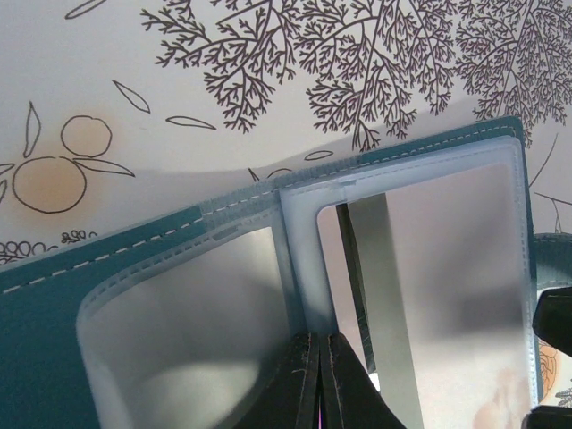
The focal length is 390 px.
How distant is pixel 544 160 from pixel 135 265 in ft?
0.431

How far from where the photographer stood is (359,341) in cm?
9.4

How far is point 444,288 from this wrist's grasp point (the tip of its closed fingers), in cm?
3.6

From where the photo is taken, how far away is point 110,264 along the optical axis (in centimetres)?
7.8

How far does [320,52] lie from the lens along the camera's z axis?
91mm

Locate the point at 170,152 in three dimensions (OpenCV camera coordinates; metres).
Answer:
(-0.024, -0.013, 0.081)

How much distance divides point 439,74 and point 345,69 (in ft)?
0.100

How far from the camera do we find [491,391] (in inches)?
4.19

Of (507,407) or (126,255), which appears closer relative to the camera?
(126,255)

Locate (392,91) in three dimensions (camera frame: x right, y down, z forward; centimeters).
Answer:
(2.8, -3.2, 10.0)

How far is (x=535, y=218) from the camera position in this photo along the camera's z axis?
12.9cm

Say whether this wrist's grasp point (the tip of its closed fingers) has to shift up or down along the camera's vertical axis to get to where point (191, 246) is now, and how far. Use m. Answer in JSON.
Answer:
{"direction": "up", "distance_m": 0.028}

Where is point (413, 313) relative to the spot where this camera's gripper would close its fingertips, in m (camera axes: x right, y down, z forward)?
(0.024, -0.009, 0.001)

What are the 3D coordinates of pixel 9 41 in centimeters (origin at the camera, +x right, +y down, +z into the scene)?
(-4.7, -3.0, 6.9)

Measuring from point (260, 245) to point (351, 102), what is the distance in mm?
42

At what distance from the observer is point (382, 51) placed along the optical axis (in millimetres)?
97

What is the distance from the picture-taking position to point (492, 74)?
0.113 metres

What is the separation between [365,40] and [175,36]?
4.6 cm

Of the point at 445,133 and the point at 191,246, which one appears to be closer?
the point at 191,246

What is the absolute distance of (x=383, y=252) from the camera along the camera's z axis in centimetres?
9.1

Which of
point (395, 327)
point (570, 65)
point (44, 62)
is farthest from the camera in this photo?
point (570, 65)

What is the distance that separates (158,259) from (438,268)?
66 mm

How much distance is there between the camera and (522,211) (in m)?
0.098

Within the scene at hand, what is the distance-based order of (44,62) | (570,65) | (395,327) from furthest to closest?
1. (570,65)
2. (395,327)
3. (44,62)

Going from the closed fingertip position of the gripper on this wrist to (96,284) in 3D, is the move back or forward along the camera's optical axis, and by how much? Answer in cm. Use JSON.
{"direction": "back", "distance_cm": 1.8}

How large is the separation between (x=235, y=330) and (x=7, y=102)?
6.1 cm

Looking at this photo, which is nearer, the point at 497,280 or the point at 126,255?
the point at 126,255
